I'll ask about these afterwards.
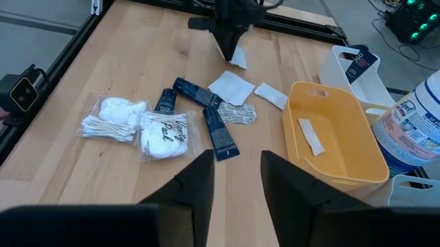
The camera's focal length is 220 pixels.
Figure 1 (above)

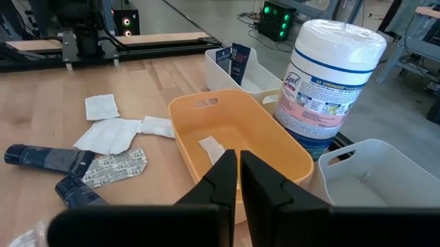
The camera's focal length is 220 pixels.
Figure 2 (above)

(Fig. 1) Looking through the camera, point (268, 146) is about 433 millimeters away.
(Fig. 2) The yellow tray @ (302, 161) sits 292 millimeters from the camera.
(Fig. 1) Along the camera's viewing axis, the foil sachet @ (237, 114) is 462 millimeters out.
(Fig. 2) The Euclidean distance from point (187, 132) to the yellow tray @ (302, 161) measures 198 millimeters.
